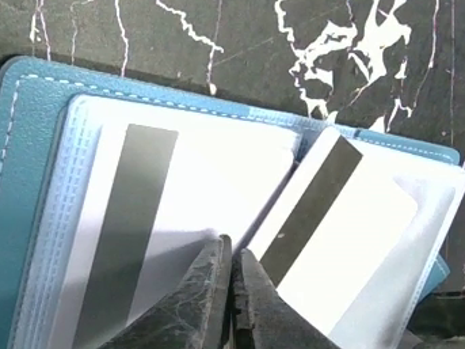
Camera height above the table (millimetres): 119
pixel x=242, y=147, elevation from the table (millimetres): 0
